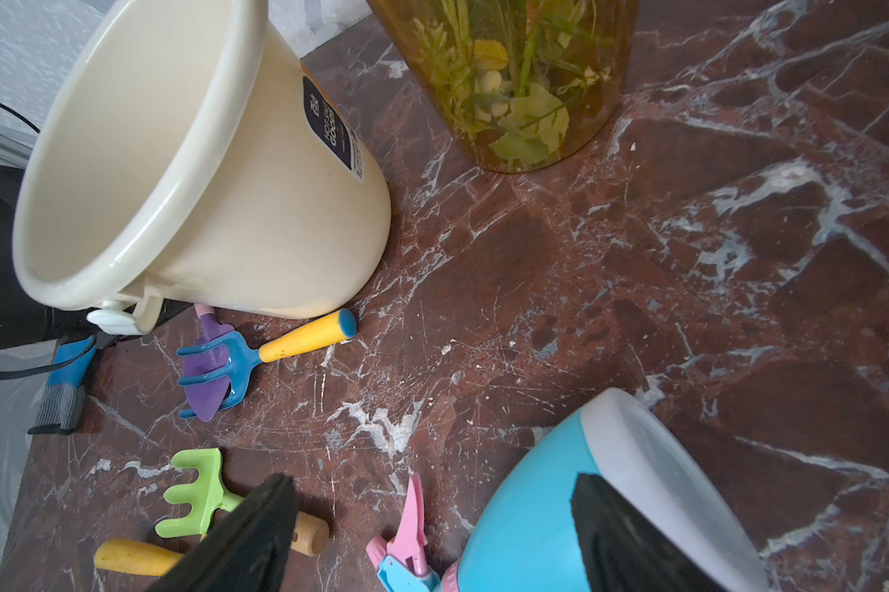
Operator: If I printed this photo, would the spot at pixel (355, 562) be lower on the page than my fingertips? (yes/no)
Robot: yes
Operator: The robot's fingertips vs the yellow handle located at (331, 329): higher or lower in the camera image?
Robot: lower
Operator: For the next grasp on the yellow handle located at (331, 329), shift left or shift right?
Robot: left
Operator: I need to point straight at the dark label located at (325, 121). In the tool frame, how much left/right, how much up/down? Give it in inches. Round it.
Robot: left 3 / up 3
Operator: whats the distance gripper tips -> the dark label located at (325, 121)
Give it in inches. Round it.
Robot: 8
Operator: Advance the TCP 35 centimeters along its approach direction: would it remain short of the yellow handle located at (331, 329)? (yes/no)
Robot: no
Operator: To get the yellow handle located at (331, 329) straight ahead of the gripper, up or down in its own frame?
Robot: down
